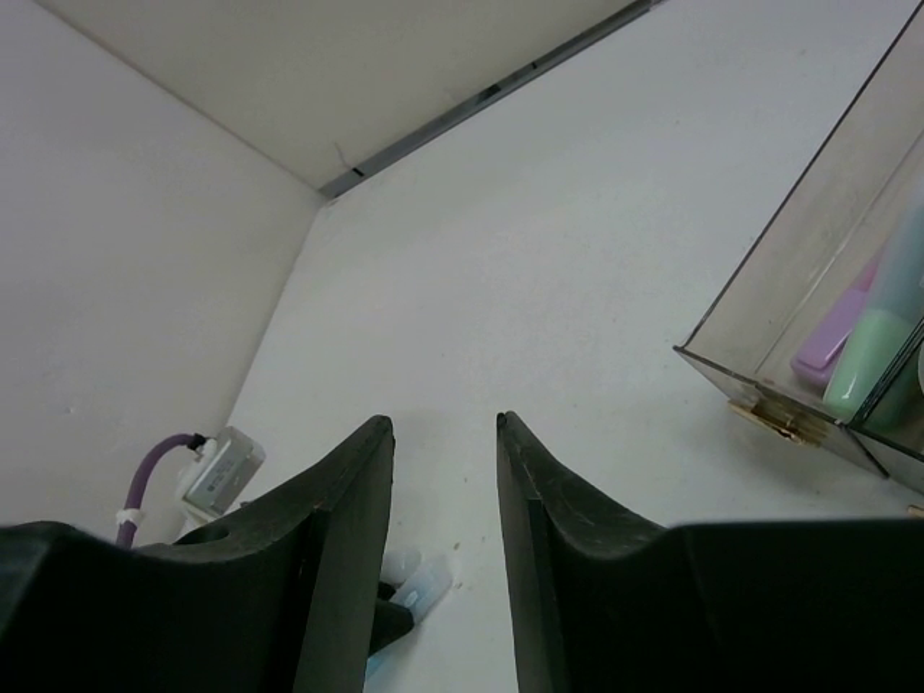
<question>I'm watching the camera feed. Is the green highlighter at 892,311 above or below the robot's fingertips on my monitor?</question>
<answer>above</answer>
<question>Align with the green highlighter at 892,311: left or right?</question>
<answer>right</answer>
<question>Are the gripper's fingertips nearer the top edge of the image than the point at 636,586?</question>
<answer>yes</answer>
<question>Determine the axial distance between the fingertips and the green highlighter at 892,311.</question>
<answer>approximately 74 mm</answer>
